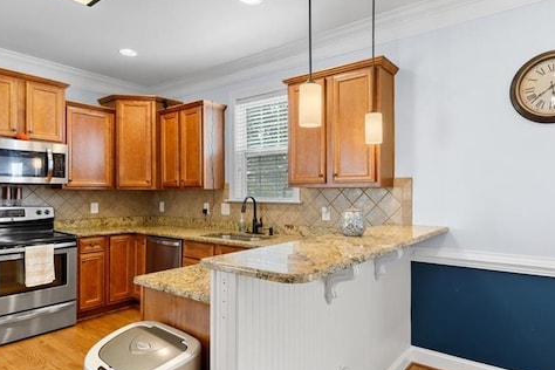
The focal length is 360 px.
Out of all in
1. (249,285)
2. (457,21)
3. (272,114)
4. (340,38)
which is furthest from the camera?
(272,114)

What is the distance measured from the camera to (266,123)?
3.92 m

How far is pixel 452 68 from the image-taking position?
2707 mm

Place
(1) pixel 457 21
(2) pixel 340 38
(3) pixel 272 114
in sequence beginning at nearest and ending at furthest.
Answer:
(1) pixel 457 21
(2) pixel 340 38
(3) pixel 272 114

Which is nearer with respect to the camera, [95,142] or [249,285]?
[249,285]

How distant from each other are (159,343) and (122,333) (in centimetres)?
23

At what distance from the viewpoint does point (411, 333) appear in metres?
2.79

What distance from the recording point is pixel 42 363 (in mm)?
2807

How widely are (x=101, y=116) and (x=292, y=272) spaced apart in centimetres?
390

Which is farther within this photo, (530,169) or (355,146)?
(355,146)

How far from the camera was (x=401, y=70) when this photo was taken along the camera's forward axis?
294cm

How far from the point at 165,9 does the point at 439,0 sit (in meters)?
2.06

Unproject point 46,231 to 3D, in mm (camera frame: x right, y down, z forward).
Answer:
(-2469, 502, 3947)

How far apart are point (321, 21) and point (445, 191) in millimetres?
1684

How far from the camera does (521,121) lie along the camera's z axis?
240 cm

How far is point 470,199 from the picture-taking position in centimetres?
258

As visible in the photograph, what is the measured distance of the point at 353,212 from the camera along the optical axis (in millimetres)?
2169

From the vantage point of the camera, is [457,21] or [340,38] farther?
[340,38]

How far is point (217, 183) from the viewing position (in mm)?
4142

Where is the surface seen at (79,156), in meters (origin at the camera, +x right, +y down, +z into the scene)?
(-2.18, -0.31, 4.10)

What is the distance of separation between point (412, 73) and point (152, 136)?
3012mm

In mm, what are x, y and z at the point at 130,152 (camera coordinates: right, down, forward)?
(-1734, -373, 4388)

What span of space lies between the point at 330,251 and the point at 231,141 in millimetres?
2786
